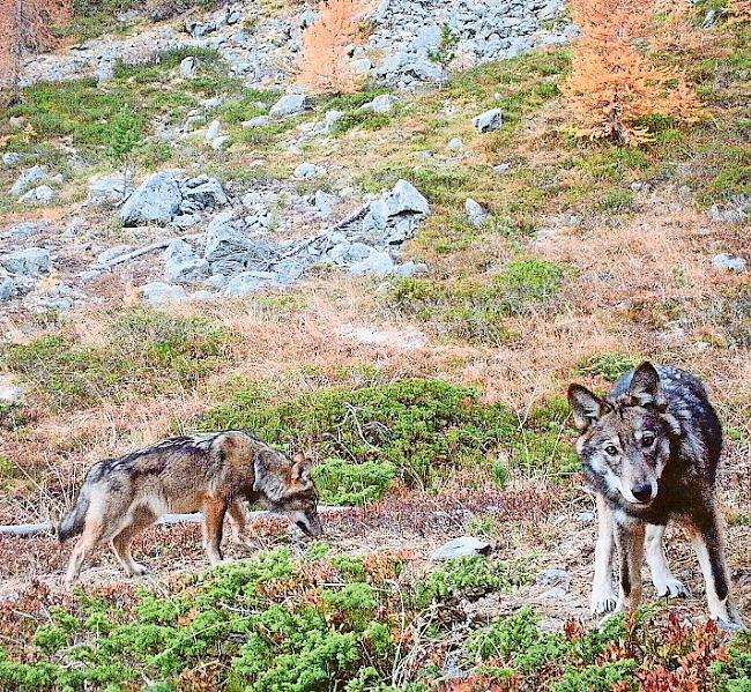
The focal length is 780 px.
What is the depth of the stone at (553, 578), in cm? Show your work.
Endpoints: (537, 575), (570, 580)
Actual size ≈ 21.9 cm
Apparent size = √((570 - 537)² + (580 - 575)²) = 33 px
Distance = focal length · actual size / apparent size = 780 · 21.9 / 33 = 517.6 cm
